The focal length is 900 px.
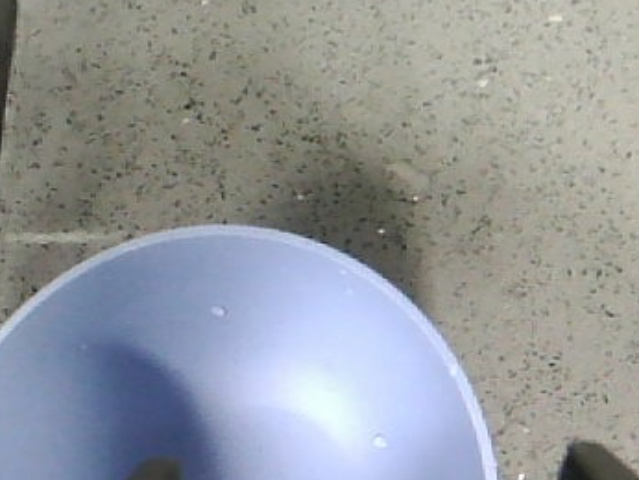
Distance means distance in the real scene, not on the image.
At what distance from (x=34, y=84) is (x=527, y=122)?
0.611 ft

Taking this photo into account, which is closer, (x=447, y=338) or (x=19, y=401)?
(x=19, y=401)

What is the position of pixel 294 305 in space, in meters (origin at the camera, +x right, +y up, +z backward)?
(-0.007, -0.020, -0.273)

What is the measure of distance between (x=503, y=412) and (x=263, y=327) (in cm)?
8.4

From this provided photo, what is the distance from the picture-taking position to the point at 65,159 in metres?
0.343

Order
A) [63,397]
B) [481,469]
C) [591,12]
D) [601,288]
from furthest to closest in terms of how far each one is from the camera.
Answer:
[591,12] → [601,288] → [63,397] → [481,469]

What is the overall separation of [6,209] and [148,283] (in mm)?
103

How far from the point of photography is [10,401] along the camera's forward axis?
25.9cm

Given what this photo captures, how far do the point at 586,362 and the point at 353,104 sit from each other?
4.90 inches

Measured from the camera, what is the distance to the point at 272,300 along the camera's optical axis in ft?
0.902

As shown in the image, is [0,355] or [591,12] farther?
[591,12]

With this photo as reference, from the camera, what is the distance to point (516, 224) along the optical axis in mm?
311

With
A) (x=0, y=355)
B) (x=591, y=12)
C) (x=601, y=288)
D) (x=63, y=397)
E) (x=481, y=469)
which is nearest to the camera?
(x=481, y=469)

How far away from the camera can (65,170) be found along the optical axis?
1.122 ft

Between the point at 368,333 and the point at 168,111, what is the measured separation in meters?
0.132

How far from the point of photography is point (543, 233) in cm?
30.8

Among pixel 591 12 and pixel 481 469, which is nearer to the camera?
pixel 481 469

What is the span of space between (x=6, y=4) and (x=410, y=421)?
229mm

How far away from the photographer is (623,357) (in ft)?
0.958

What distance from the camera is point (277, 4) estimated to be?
0.351 meters

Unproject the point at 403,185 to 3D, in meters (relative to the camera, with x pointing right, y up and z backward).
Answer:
(0.030, 0.019, -0.321)

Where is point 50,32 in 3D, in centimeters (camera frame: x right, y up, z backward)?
(-10.3, 8.0, -36.1)

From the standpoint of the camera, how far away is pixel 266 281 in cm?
26.5
